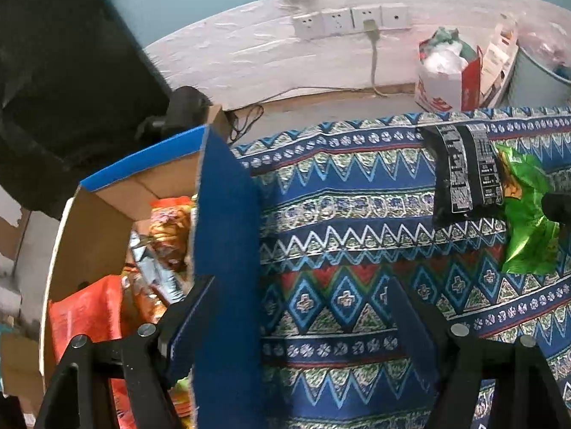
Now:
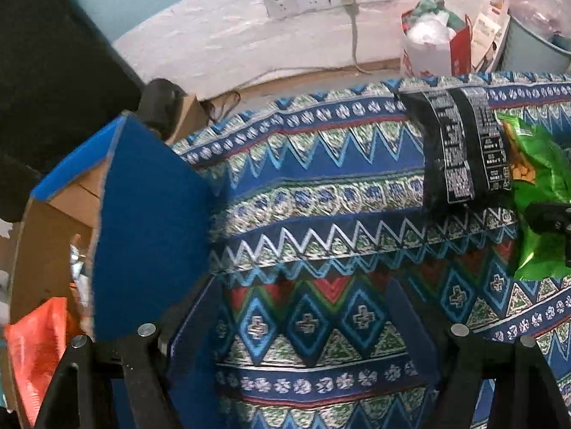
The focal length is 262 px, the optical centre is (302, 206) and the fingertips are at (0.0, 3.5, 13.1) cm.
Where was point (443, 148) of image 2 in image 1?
[450, 171]
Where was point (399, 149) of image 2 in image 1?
[416, 170]
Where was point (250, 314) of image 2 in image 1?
[299, 293]
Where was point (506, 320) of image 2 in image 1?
[496, 306]
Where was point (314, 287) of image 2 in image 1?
[352, 271]
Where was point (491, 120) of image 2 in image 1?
[488, 150]
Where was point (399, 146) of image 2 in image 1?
[416, 168]
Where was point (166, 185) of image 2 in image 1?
[235, 186]
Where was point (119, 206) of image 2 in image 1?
[207, 200]
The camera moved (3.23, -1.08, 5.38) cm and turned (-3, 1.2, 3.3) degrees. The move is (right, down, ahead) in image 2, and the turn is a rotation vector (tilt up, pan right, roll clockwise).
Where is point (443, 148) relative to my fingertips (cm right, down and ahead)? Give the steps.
Same point in image 1: (450, 171)
Lens distortion: too large to triangulate
Estimated depth ≈ 15.8 cm
Right of the camera ≈ 9.7 cm
Down from the camera ≈ -4.0 cm
Offset = (right, down, depth) − fingertips = (9.7, -4.0, 15.8) − (0.0, 3.5, 13.1) = (9.7, -7.5, 2.7) cm
Between the fingers? no
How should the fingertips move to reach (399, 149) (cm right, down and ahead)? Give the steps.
Same point in image 1: (416, 170)
Lens distortion: small
With the camera's turn undone = (416, 170) rotated by (3, -1.2, -3.3) degrees = (408, 150)
Disparity in x = 408 − 399 = 9 px, too small to triangulate
Estimated depth ≈ 20.0 cm
Right of the camera ≈ 7.9 cm
Down from the camera ≈ -4.7 cm
Offset = (right, down, depth) − fingertips = (7.9, -4.7, 20.0) − (0.0, 3.5, 13.1) = (7.9, -8.2, 6.9) cm
Between the fingers? no
